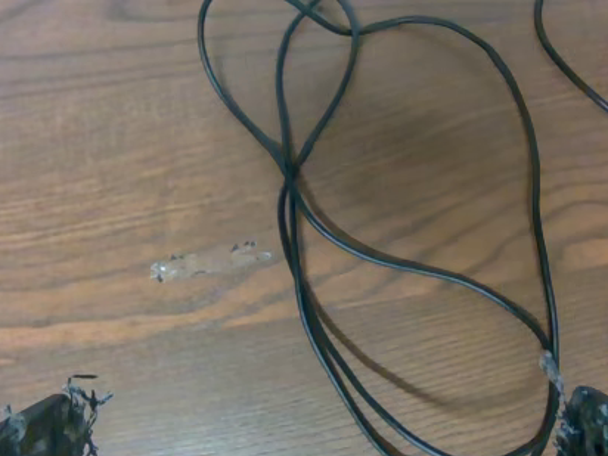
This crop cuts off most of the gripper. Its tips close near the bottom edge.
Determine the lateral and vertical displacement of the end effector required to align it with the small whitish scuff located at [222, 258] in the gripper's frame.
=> left by 2.4in / down by 2.4in
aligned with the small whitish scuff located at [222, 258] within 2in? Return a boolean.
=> false
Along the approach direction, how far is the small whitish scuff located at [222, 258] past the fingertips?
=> 8.8in
